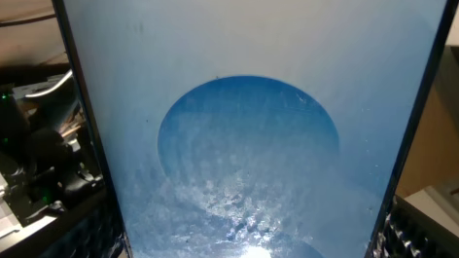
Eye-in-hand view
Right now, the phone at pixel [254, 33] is 5.6 cm from the gripper tips.
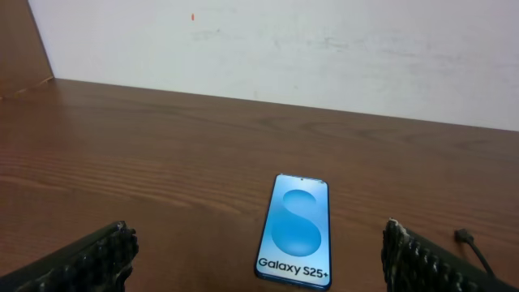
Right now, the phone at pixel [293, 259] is 19.1 cm from the gripper tips.
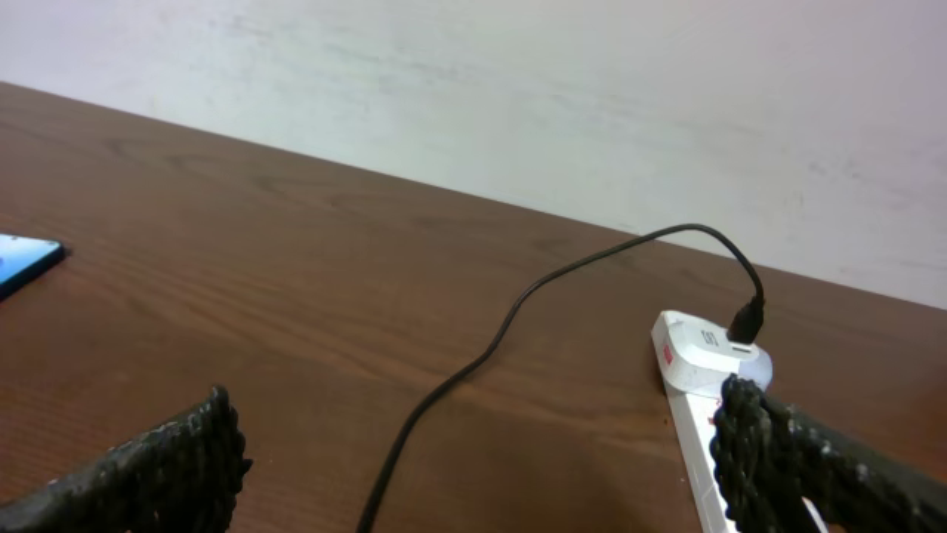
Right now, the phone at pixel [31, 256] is 42.8 cm from the gripper tips.
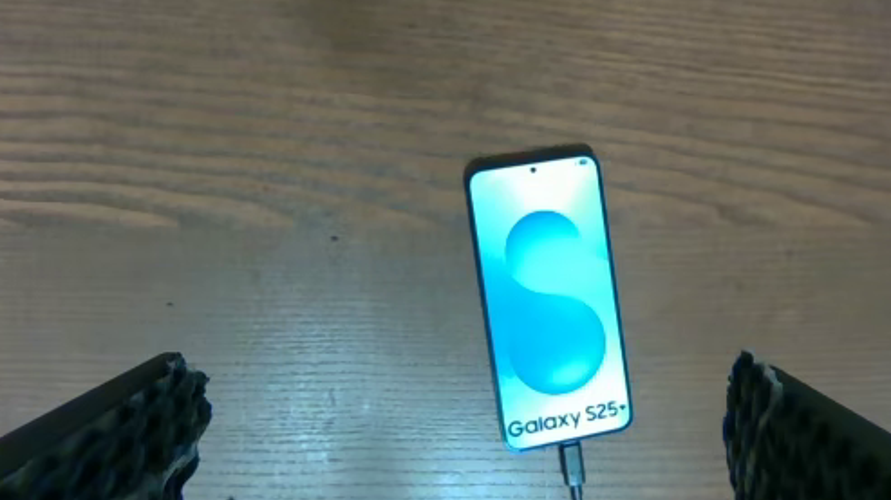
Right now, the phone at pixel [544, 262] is 22.8 cm from the gripper tips.
